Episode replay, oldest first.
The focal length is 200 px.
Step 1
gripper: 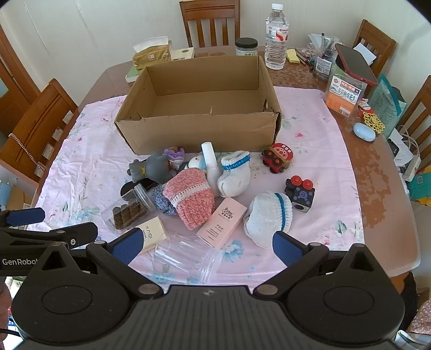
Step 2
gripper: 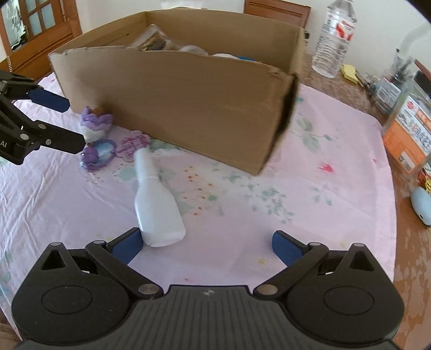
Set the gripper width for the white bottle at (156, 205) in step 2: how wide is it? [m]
approx. 0.031 m
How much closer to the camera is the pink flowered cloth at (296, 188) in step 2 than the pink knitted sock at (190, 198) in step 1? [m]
0.113 m
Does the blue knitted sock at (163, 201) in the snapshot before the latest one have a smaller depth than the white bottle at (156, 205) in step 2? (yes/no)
no
